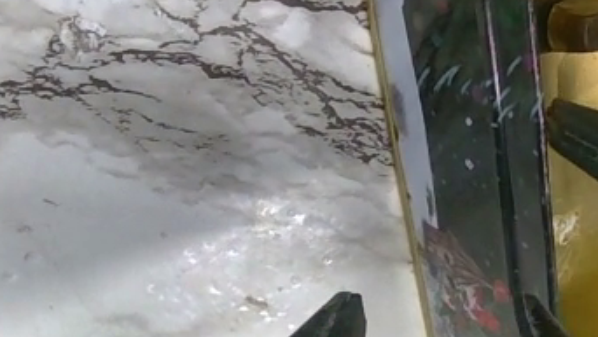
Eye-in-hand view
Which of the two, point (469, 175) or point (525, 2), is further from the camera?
Point (469, 175).
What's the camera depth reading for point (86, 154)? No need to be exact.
6 inches.
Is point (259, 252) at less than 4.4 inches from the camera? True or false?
False.
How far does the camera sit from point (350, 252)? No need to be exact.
7 inches.
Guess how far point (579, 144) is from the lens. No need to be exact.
6 inches.
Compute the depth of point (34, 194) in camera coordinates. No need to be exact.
6 inches.
